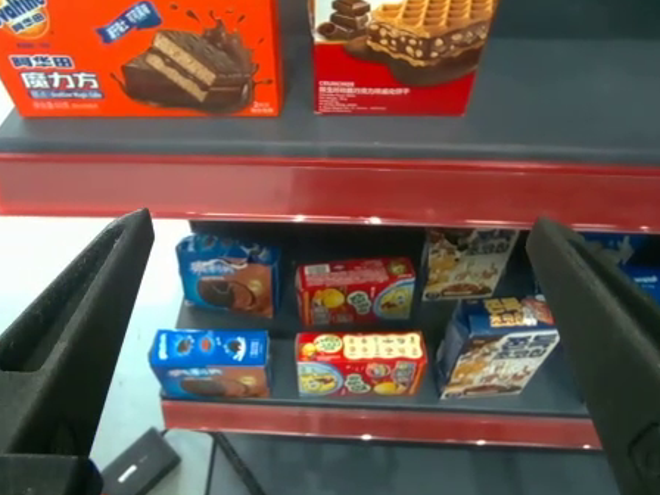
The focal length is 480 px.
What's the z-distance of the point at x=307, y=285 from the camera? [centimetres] 57.7cm.
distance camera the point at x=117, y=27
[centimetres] 25.9cm.
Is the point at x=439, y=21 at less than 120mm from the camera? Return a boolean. False
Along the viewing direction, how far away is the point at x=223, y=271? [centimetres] 58.0cm.
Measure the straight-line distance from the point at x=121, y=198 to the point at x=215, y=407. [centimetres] 35.0cm.
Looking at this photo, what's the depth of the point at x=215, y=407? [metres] 0.566m.
